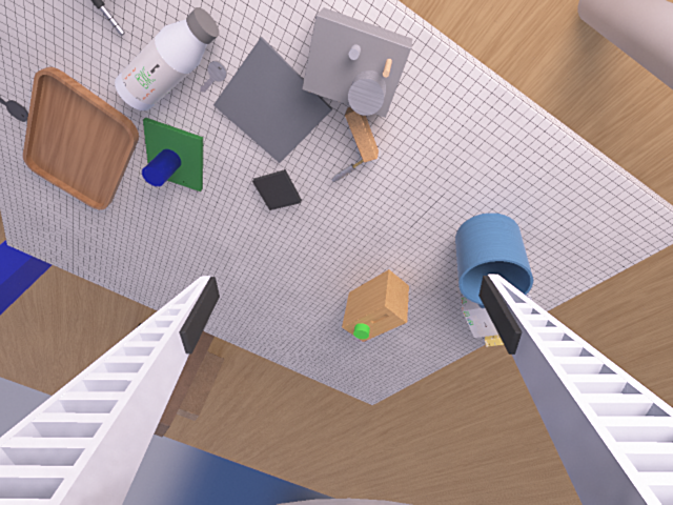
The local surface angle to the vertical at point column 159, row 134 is 90 deg.
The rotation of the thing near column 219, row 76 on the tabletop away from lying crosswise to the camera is 42 deg.
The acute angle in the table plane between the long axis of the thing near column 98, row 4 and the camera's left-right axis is 60 deg.
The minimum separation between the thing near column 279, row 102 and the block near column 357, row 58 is 0.5 centimetres.
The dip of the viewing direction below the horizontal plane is 45 deg.
